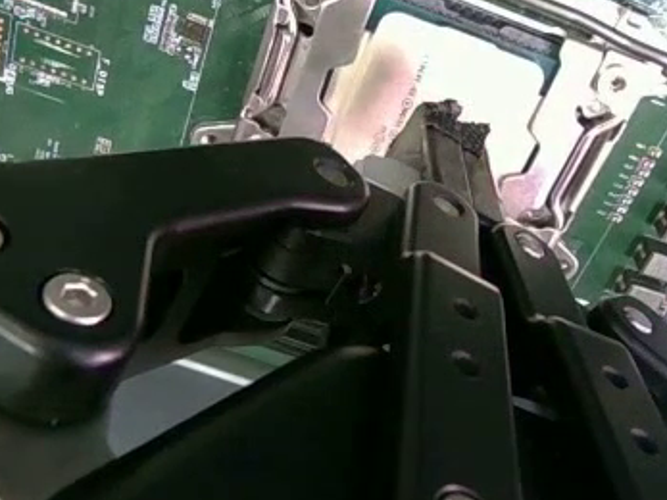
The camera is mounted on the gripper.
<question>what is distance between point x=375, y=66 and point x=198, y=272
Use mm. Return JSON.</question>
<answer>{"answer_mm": 82}</answer>
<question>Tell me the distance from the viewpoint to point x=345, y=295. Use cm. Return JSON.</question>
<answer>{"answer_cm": 11.3}</answer>
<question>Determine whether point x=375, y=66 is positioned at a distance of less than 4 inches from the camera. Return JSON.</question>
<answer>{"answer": false}</answer>
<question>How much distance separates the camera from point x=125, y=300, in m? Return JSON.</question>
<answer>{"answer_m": 0.076}</answer>
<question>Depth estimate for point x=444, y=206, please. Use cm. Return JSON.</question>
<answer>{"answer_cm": 12.0}</answer>
